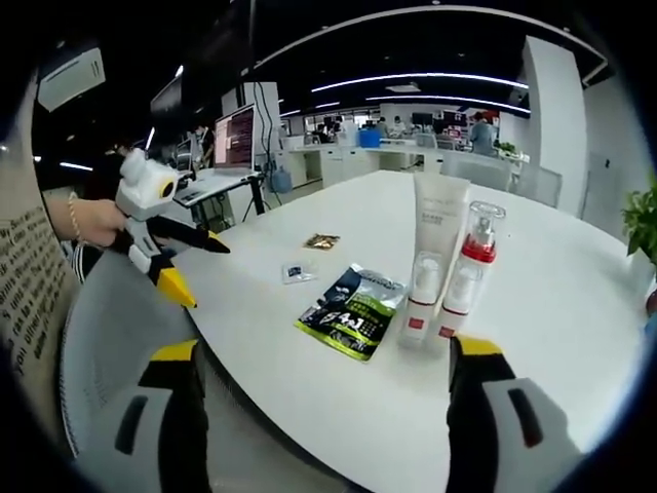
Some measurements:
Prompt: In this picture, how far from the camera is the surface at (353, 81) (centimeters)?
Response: roughly 398cm

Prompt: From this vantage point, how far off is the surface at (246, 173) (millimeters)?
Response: roughly 650mm

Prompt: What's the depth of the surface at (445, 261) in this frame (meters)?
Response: roughly 0.21m

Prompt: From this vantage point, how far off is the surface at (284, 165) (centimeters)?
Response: roughly 367cm

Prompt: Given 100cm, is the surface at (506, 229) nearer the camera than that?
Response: yes

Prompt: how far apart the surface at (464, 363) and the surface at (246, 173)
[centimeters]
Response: roughly 73cm

